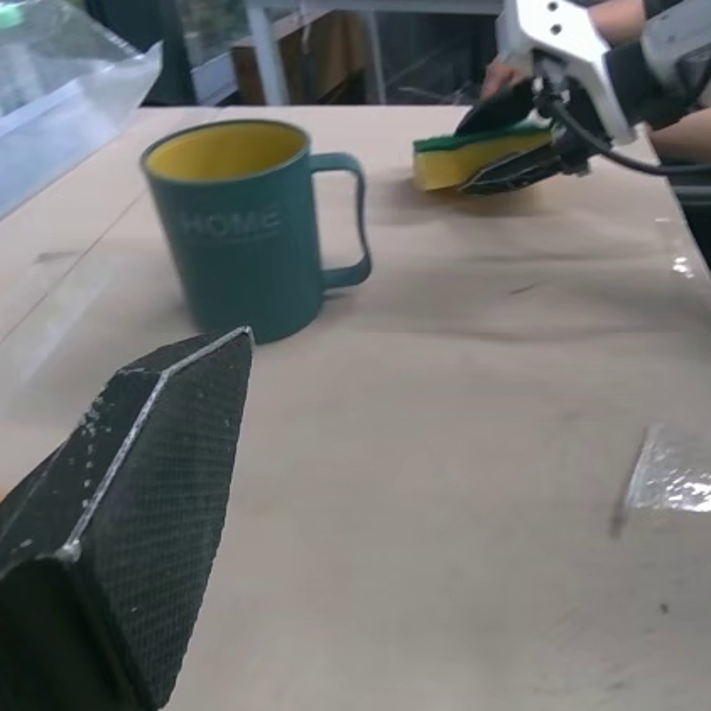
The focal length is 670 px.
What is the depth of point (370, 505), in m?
0.259
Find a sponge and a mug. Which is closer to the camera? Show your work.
Sponge: pixel (446, 161), depth ≈ 45.7 cm
Mug: pixel (232, 179), depth ≈ 29.0 cm
Depths: 29.0 < 45.7
Closer: mug
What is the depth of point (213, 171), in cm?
34.1
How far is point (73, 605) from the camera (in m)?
0.057
